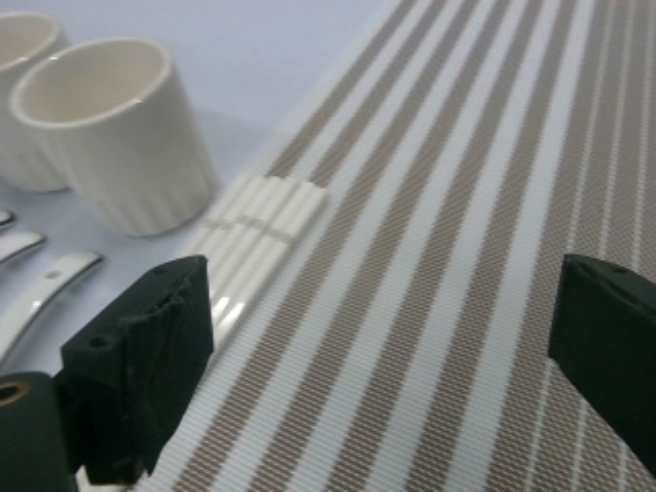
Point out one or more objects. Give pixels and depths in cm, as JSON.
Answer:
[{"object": "striped mat", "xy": [523, 206], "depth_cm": 20.4}, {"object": "ribbed white cups", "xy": [113, 134], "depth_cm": 16.5}]

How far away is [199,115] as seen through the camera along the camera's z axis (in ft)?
0.894

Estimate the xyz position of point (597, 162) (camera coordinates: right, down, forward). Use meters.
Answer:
(0.134, -0.041, 0.217)

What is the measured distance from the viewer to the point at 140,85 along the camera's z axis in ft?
0.671

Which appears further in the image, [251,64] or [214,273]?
[251,64]

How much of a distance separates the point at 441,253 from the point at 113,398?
5.98 inches

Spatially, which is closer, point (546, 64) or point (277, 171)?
point (277, 171)

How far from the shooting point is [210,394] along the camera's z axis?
0.532ft

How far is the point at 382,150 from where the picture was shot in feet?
0.780

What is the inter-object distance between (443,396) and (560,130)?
164 mm

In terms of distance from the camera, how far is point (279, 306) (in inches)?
7.19

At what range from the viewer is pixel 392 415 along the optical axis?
0.497 feet

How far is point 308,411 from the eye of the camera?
155mm

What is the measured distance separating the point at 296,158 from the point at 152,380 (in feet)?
0.601

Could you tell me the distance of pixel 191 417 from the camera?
158mm

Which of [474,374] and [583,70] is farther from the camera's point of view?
[583,70]

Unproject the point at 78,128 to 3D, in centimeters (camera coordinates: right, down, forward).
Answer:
(-8.8, -4.2, 15.9)

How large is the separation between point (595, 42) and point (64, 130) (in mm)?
312
